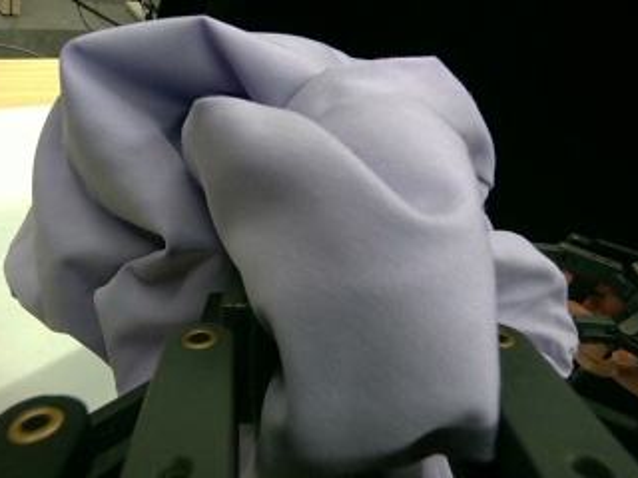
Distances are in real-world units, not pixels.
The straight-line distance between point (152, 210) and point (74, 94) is 3.0 centimeters.
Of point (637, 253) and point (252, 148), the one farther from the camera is point (637, 253).
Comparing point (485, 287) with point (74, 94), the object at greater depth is point (74, 94).
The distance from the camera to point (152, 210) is 9.3 centimeters.
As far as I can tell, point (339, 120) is 7.5 centimeters from the camera.
